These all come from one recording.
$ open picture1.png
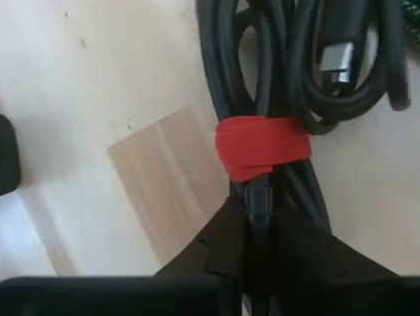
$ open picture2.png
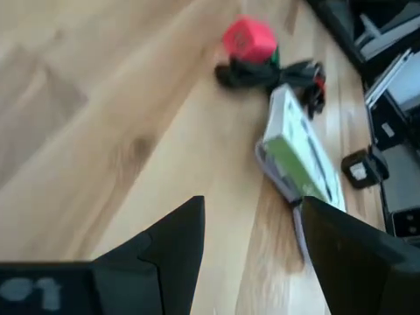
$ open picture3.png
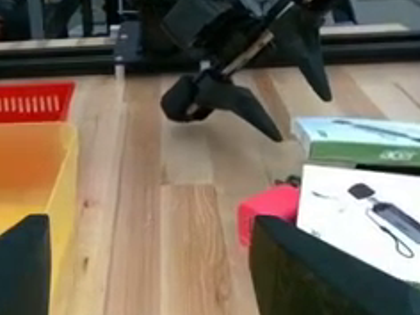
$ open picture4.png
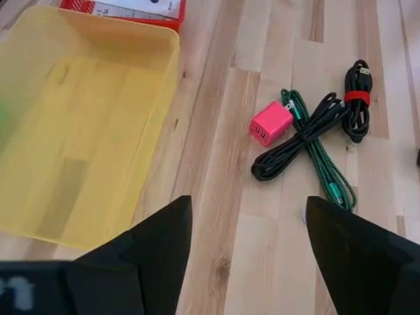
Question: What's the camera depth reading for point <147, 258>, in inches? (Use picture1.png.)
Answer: 4.7 in.

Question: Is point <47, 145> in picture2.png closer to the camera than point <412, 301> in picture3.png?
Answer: No.

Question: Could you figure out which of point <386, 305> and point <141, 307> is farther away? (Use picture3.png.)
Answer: Point <141, 307>.

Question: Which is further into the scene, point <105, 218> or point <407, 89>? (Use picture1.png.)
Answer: Point <105, 218>.

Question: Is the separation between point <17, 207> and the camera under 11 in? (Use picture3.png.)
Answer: No.

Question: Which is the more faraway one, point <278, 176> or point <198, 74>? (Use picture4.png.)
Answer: Point <198, 74>.

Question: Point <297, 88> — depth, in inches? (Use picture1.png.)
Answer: 3.2 in.

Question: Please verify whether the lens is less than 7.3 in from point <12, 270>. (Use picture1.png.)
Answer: Yes.

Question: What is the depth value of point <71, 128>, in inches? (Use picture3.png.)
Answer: 16.5 in.

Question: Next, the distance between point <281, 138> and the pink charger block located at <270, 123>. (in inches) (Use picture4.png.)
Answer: 1.5 in.

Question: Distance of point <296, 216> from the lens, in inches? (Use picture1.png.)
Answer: 3.4 in.

